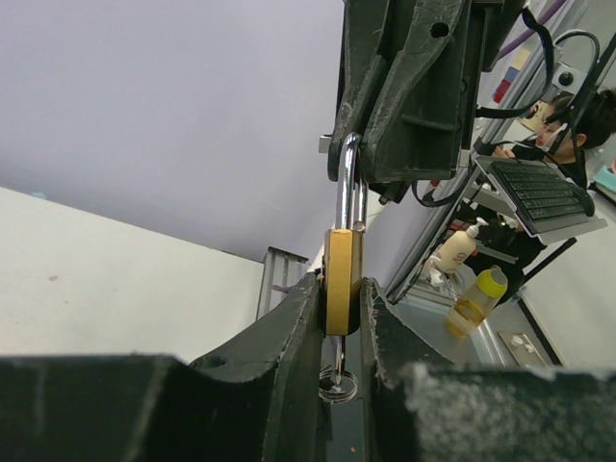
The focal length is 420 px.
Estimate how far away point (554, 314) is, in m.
2.677
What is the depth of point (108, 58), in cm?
68.5
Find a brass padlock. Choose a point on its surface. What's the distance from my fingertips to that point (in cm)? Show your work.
Where the fingertips would meet: pixel (341, 283), depth ≈ 14.9 cm
Brass padlock: pixel (345, 238), depth ≈ 12.4 cm
Ahead = object depth − fingertip depth = 12.4 − 14.9 = -2.5 cm
Right of the fingertips ≈ 0.2 cm
Down from the fingertips ≈ -1.6 cm
Total distance = √(ahead² + right² + down²) = √((-2.5)² + 0.2² + (-1.6)²) = 3.0 cm
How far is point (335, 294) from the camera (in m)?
0.126
